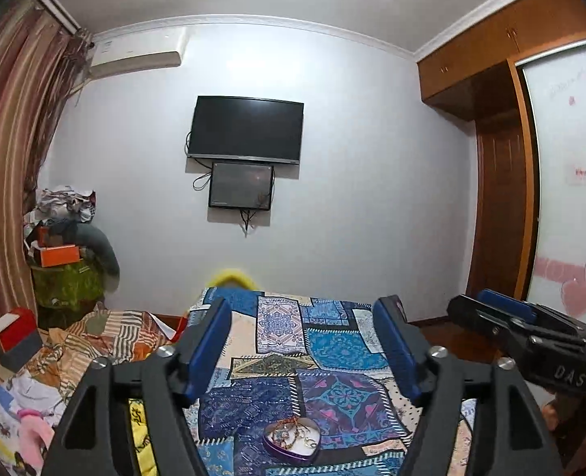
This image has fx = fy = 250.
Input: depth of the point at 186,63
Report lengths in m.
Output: 1.388m
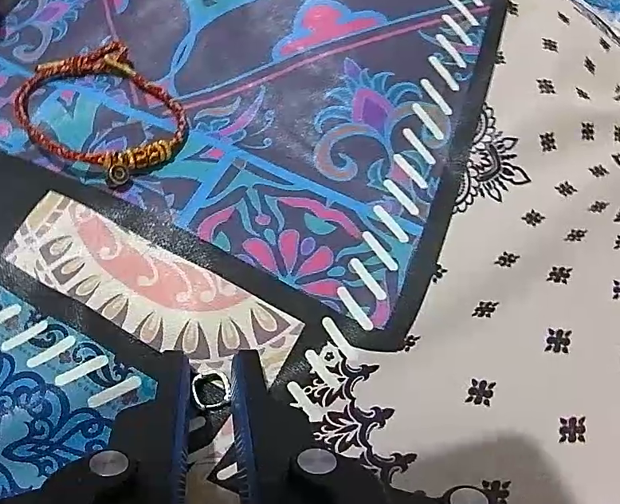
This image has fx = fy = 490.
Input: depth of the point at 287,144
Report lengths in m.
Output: 0.157m
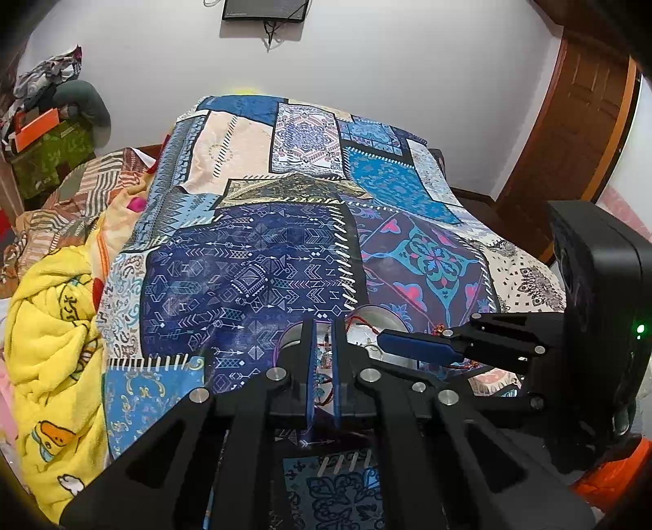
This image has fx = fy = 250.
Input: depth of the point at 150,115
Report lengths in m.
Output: 0.942m
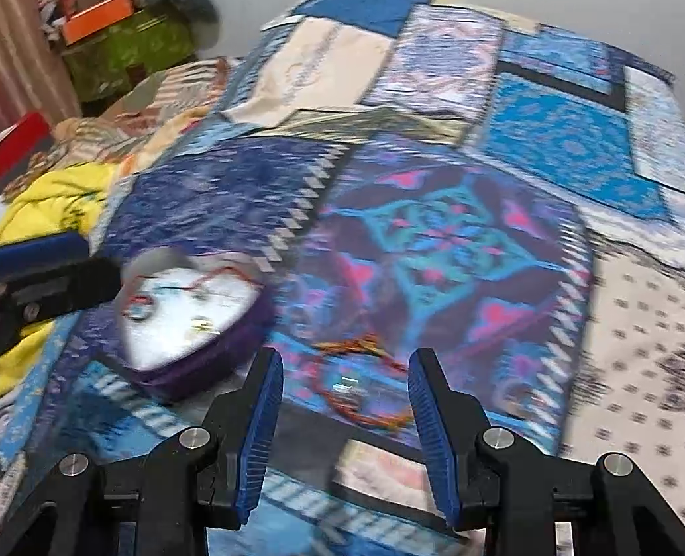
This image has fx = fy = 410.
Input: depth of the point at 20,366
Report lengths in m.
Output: 0.374m
